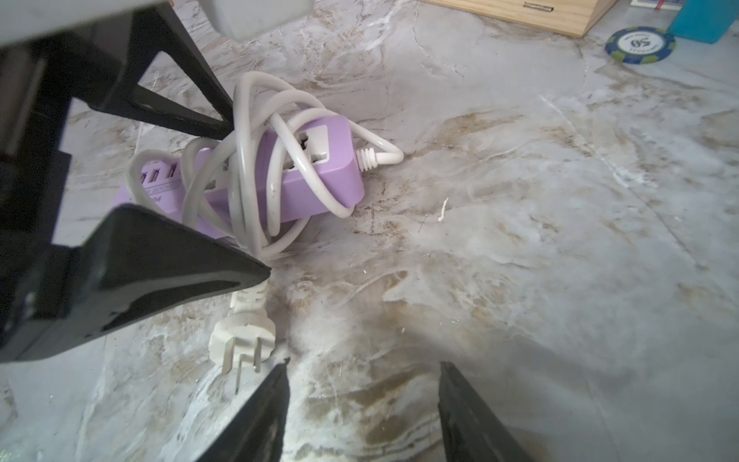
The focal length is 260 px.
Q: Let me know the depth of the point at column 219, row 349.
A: Roughly 13.5 centimetres from the viewpoint.
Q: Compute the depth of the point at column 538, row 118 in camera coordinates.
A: About 18.8 centimetres.
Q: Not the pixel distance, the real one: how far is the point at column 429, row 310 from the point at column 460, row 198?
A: Somewhere around 7.3 centimetres.
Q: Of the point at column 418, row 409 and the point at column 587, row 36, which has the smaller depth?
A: That would be the point at column 418, row 409.
